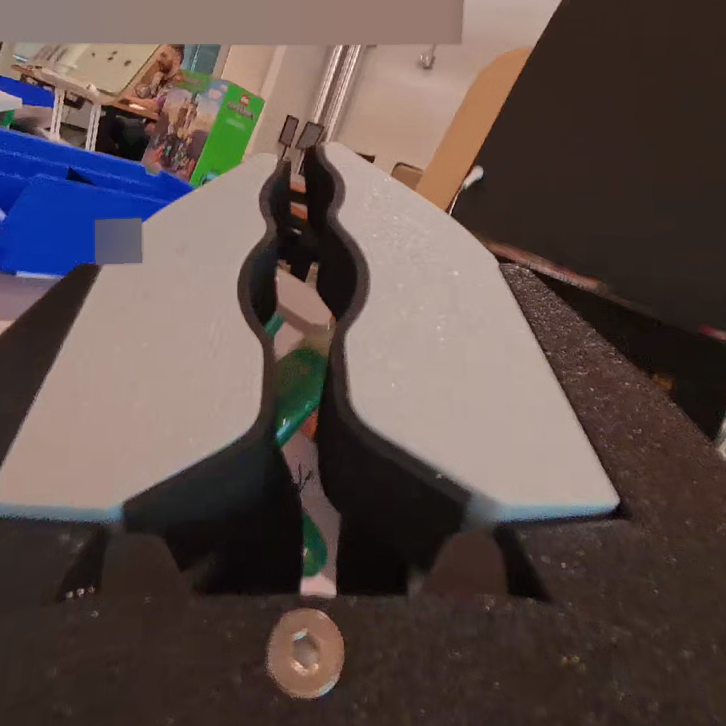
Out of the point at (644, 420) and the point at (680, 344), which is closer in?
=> the point at (644, 420)
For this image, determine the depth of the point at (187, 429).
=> approx. 73 mm
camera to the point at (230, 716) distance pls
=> approx. 53 mm
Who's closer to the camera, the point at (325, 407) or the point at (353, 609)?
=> the point at (353, 609)
